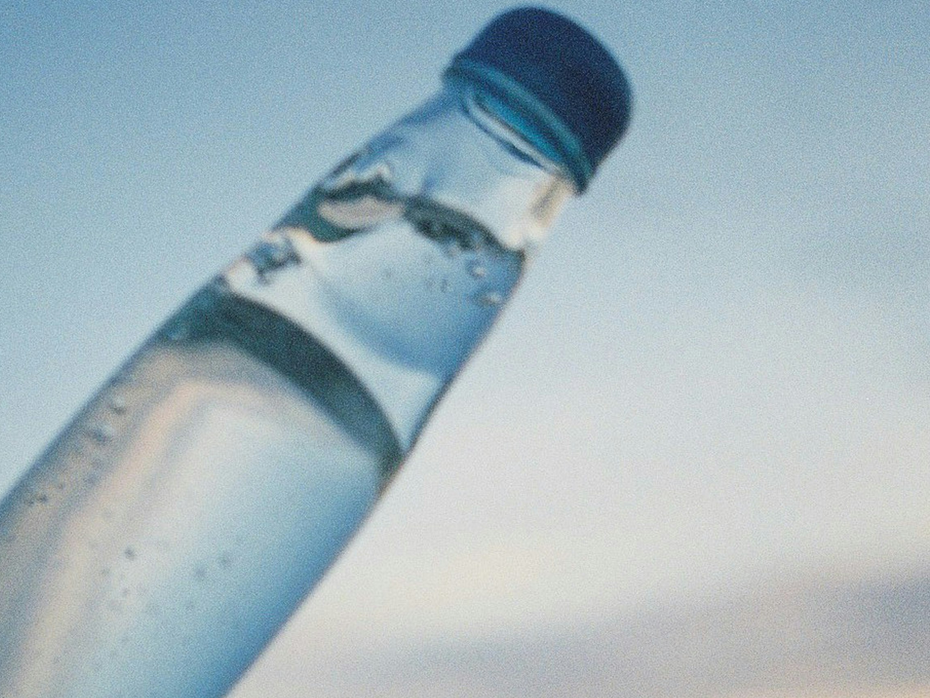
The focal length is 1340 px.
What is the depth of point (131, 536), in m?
0.246
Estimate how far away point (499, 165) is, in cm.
28.0
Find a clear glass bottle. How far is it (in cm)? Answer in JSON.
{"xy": [230, 453], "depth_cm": 25.8}
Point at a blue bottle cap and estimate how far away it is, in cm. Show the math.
Position in the image: (554, 82)
Edge pixels: (487, 25), (617, 140)
Size in the image = sqrt((617 - 487)^2 + (140 - 25)^2) = 174 px
Real size ≈ 3.5 cm
Distance from the camera = focal length * real size / size in the image = 1340 * 3.5 / 174 = 27.0 cm
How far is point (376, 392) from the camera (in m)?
0.266
